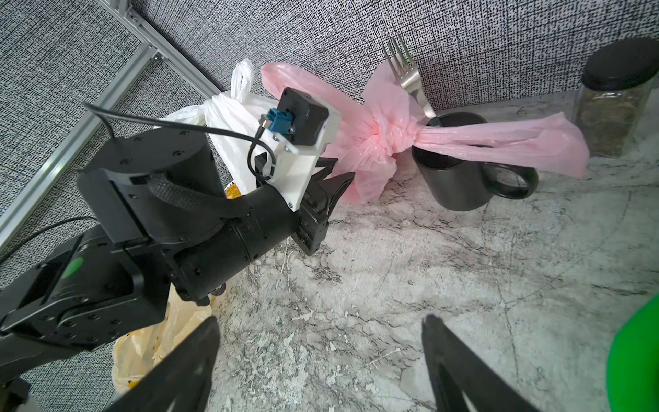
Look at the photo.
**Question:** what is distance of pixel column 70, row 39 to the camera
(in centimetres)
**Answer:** 56.1

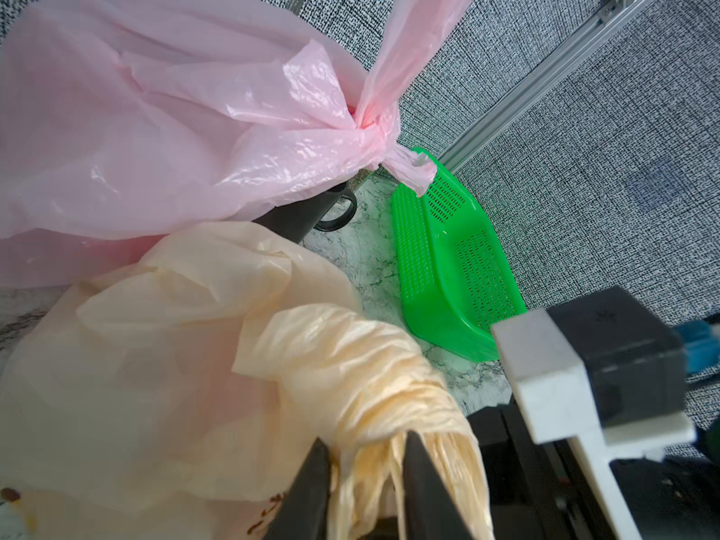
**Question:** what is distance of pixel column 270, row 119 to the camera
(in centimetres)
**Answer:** 17.3

